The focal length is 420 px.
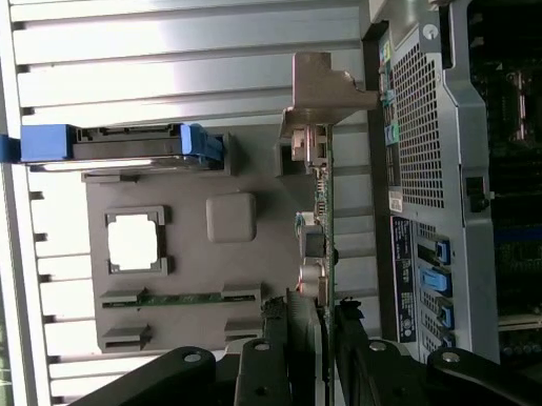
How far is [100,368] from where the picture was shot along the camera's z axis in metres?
0.411

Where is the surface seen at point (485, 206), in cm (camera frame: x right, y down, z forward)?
(11.5, 0.2, 21.6)

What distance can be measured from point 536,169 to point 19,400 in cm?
53.8

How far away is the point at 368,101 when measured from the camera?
0.124 metres

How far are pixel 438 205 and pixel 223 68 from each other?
23.7cm

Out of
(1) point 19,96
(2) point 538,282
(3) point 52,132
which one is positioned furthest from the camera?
(1) point 19,96

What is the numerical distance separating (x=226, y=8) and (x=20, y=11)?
0.196 m

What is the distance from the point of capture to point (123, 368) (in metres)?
0.410

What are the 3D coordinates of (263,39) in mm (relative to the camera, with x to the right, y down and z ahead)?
(-7, -153, 386)

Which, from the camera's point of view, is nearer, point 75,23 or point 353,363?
point 353,363

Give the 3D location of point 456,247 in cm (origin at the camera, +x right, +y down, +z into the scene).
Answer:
(10.8, 2.6, 23.6)

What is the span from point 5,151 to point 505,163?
383mm

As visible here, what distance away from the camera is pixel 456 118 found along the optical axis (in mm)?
221

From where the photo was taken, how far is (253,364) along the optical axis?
0.100 meters

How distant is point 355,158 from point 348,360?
29.5cm

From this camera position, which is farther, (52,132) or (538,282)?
(538,282)

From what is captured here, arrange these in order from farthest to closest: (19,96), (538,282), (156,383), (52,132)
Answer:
1. (19,96)
2. (538,282)
3. (52,132)
4. (156,383)

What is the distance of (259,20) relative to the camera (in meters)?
0.385

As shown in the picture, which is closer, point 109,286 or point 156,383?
point 156,383

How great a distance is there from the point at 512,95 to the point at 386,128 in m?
0.120

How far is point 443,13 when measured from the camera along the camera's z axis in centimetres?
23.3

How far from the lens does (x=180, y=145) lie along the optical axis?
0.785 ft

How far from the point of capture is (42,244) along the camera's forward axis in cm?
40.4
